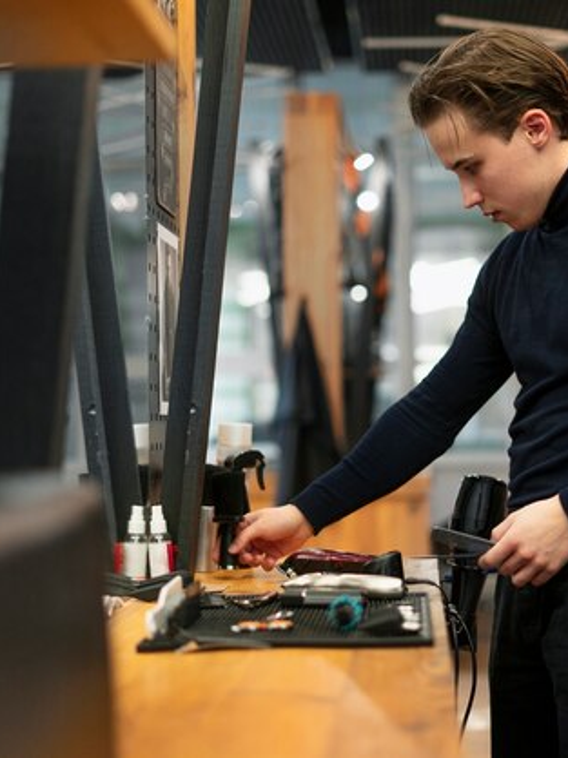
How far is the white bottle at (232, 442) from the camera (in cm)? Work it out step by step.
Edges: (223, 422), (223, 462)
Real span ≈ 7.1 cm
Apparent span = 462 - 422 = 40 px
Focal length ≈ 1420 px
Distance = focal length * real span / apparent span = 1420 * 7.1 / 40 = 252.1 cm
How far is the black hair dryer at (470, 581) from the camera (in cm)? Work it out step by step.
Edges: (503, 480), (466, 628)
Real span ≈ 22.2 cm
Apparent span = sqrt((503 - 466)^2 + (628 - 480)^2) = 153 px
Distance = focal length * real span / apparent span = 1420 * 22.2 / 153 = 206.0 cm
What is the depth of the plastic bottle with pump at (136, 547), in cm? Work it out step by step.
Edges: (135, 505), (134, 581)
Real span ≈ 10.5 cm
Apparent span = sqrt((135 - 134)^2 + (581 - 505)^2) = 76 px
Distance = focal length * real span / apparent span = 1420 * 10.5 / 76 = 196.2 cm
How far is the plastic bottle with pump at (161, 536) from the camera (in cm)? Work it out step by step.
Edges: (157, 504), (160, 576)
Real span ≈ 10.0 cm
Apparent span = sqrt((160 - 157)^2 + (576 - 504)^2) = 72 px
Distance = focal length * real span / apparent span = 1420 * 10.0 / 72 = 197.2 cm
